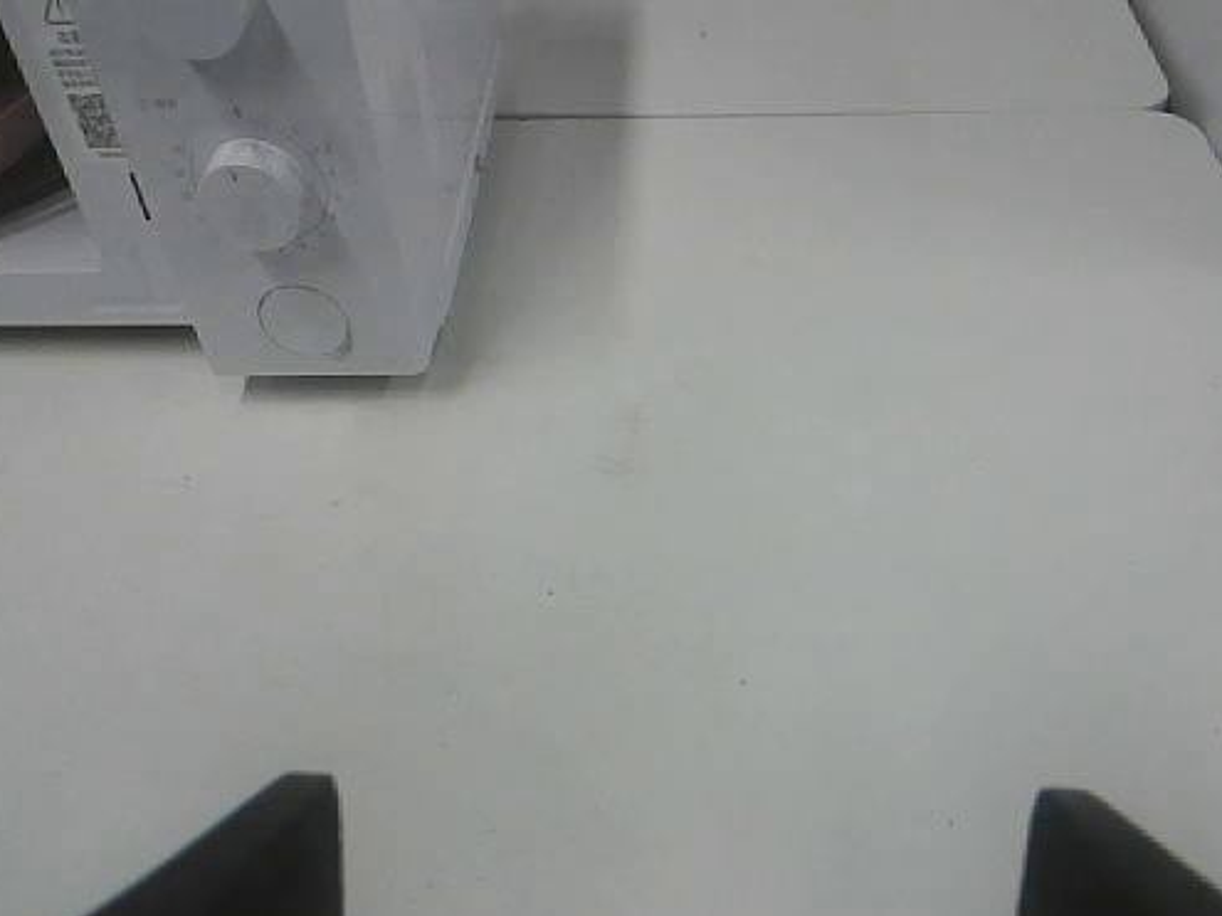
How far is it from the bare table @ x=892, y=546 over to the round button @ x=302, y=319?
9.8 inches.
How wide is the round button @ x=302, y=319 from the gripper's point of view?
1.3 inches.
